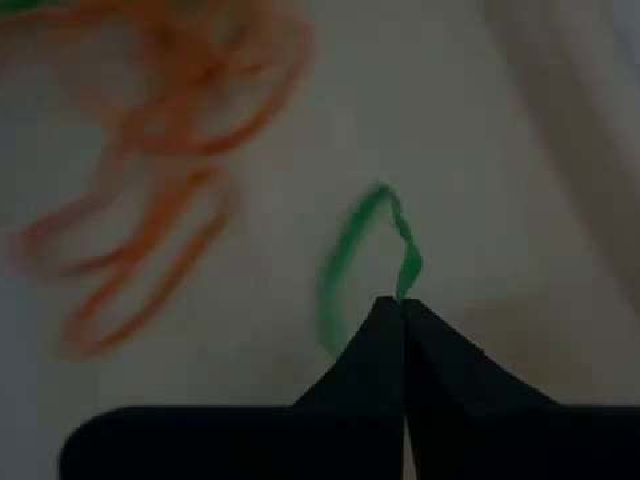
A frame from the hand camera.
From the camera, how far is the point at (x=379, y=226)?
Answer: about 6.2 in
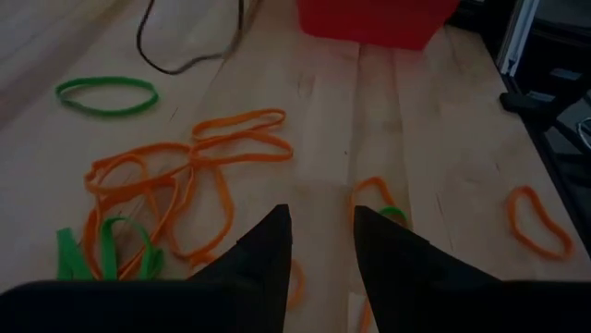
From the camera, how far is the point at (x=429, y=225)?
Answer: about 8.8 in
